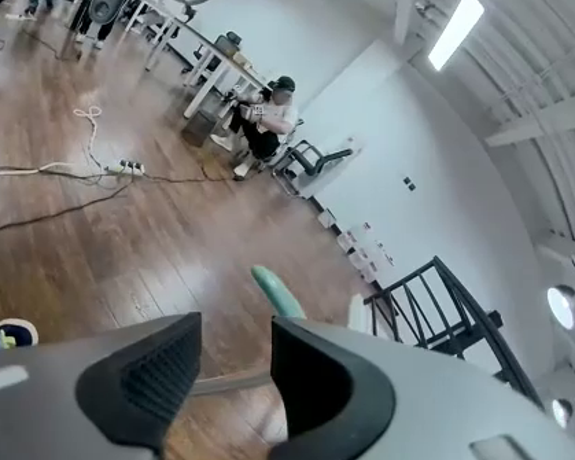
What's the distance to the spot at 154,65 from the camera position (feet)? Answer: Around 6.6 ft.
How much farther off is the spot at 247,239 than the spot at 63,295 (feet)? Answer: Around 3.2 ft.
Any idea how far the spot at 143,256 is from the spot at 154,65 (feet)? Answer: Around 9.9 ft.
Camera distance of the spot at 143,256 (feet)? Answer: Around 2.3 ft.
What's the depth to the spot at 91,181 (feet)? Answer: Around 2.0 ft.
